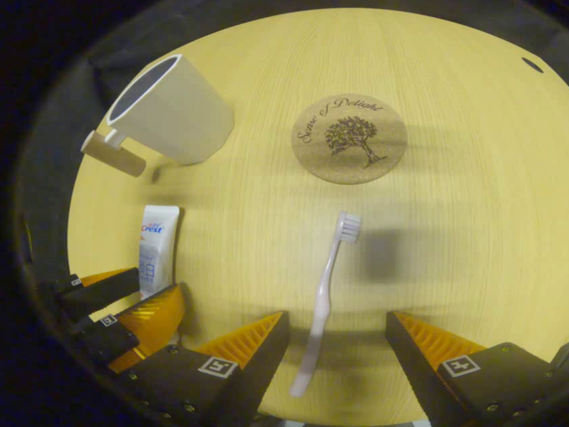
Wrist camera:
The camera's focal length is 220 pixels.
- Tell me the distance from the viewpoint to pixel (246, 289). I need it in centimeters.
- 16.5 cm.
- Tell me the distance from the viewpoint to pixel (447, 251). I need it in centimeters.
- 11.9 cm.
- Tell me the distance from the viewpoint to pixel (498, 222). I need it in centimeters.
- 10.7 cm.
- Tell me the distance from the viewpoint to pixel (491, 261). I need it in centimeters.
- 10.4 cm.
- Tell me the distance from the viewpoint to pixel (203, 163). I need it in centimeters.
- 20.8 cm.
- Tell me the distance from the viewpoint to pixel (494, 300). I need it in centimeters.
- 9.5 cm.
